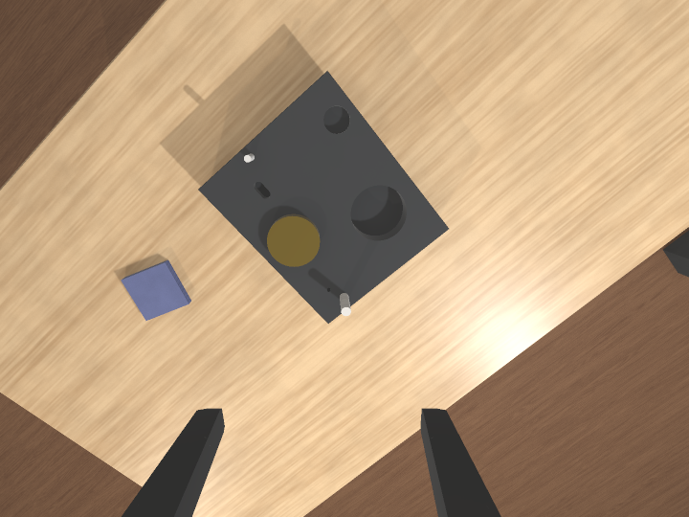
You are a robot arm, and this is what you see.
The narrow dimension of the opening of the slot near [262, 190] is 9 mm.
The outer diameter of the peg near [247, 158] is 6 mm.
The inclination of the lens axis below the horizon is 71 degrees.
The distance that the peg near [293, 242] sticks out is 9 mm.
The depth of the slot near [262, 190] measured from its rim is 10 mm.
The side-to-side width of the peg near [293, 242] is 51 mm.
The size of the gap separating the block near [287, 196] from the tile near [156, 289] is 94 mm.
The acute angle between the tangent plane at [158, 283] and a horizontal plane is 0 degrees.
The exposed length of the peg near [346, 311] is 35 mm.
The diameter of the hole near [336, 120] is 24 mm.
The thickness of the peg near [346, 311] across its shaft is 9 mm.
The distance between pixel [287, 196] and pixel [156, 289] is 187 mm.
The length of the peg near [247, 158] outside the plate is 19 mm.
